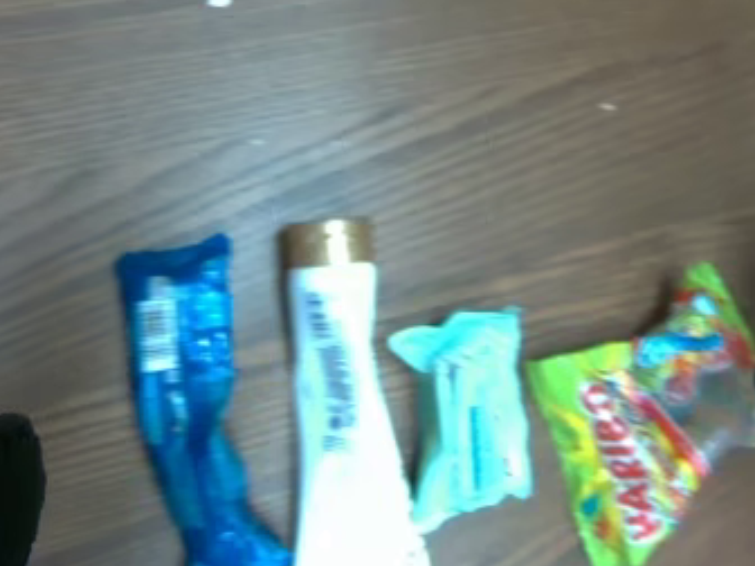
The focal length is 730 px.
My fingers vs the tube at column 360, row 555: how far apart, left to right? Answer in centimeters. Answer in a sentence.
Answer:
To line the gripper up with the tube at column 360, row 555, it needs to move 3.0 centimeters to the left.
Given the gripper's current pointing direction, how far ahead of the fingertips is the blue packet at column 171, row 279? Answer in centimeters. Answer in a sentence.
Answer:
Looking down the gripper's axis, the fingertips are behind the blue packet at column 171, row 279 by 25.6 centimeters.
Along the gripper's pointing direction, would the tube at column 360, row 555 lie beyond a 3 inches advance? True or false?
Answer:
True.
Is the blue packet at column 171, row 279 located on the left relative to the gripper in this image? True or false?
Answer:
True.
